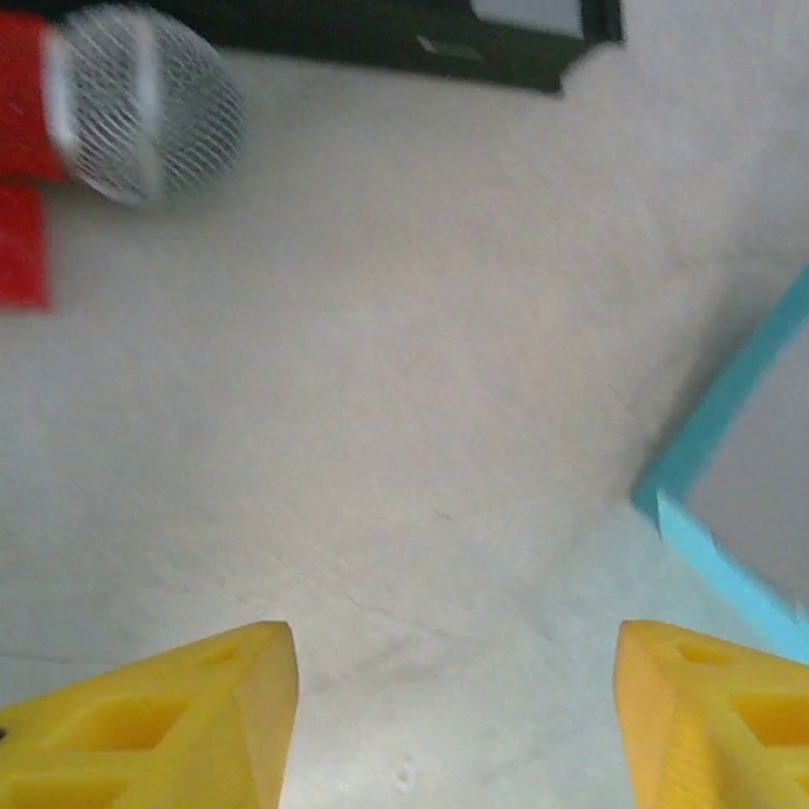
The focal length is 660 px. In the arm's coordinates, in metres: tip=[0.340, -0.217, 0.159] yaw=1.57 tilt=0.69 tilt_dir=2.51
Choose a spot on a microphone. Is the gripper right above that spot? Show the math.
Microphone: at (113, 100)
Spot straight below the gripper: (269, 547)
Gap right in the image ≈ -0.048 m
Gap up in the image ≈ 0.115 m
Image right, in the arm's axes = (cos(yaw), sin(yaw)) = (cos(1.57), sin(1.57)) = (0.001, 1.000)
Image up, in the arm's axes = (-sin(yaw), cos(yaw)) = (-1.000, 0.001)
Move = gap right × image right + gap up × image up = -0.048 × (0.001, 1.000) + 0.115 × (-1.000, 0.001) = (-0.115, -0.048) m
Goal = tip + move = (0.340, -0.217) + (-0.115, -0.048) = (0.225, -0.265) m
Distance to move = √((-0.115)² + (-0.048)²) = 0.125 m
Lined up (within 0.02 m)? 0.125 ≥ 0.02, so no
